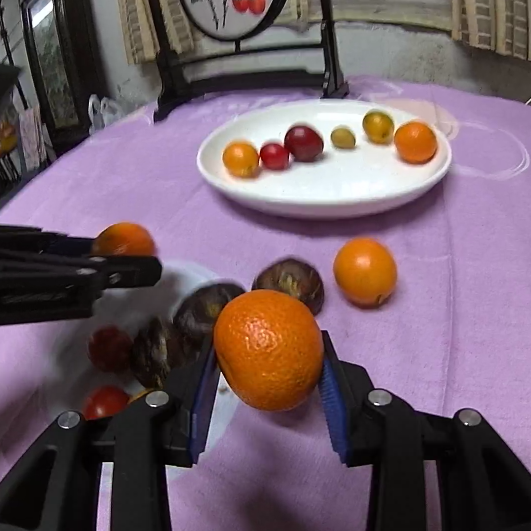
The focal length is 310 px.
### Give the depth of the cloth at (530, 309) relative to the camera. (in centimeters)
14.5 centimeters

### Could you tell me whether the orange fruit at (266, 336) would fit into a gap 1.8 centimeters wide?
nope

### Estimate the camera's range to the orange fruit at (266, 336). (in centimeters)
9.5 centimeters

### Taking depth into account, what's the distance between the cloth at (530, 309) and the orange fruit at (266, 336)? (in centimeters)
17.7 centimeters

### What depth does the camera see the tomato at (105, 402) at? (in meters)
0.131 meters

